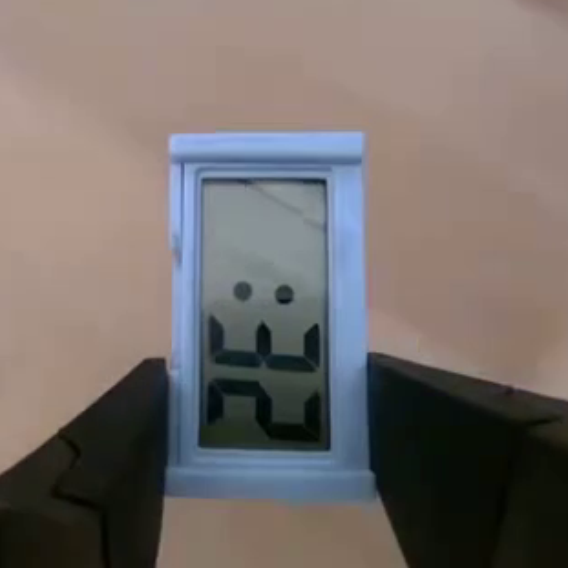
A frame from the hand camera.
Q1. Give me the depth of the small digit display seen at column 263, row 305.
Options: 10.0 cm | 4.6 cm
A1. 10.0 cm

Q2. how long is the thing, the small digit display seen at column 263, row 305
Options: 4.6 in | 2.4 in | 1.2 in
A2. 2.4 in

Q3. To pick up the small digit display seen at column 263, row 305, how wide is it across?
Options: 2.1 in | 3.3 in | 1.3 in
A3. 1.3 in

